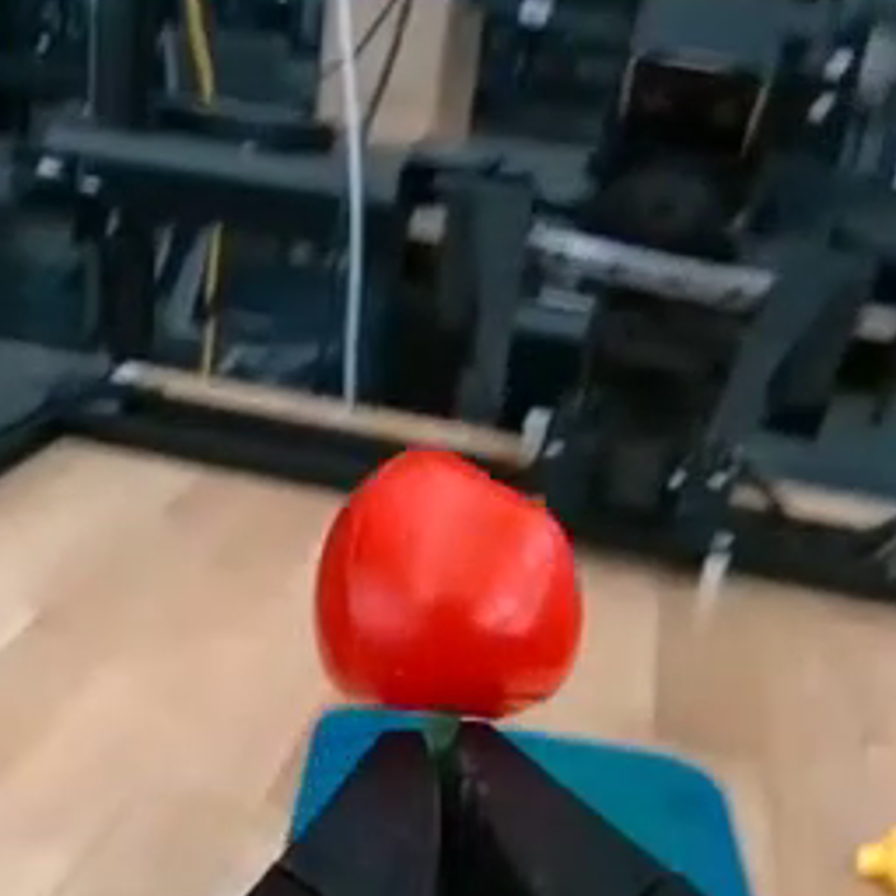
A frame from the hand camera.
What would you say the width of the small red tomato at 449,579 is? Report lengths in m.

0.024 m.

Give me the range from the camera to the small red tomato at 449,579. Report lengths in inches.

3.9 in.

